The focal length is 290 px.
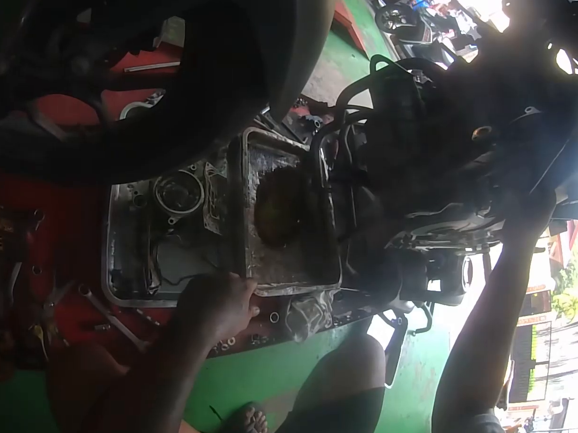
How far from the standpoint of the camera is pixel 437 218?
38.7 cm

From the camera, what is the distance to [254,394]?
0.706m

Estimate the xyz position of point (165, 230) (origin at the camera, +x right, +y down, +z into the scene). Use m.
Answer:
(-0.229, 0.025, 0.503)

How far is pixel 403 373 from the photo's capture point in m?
1.231

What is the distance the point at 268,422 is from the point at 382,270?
581 mm

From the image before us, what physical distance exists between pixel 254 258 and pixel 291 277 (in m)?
0.114

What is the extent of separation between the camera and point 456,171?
0.353 m

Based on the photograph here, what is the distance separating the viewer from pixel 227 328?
30.3 cm

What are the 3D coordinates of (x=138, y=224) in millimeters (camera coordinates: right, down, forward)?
(-263, 13, 460)

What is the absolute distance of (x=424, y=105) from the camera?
0.401m

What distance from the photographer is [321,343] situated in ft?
3.019

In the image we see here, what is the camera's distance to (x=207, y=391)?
1.958 feet

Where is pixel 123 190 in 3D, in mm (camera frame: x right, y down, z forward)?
(-307, -50, 473)

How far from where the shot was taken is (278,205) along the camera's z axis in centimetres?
73.3
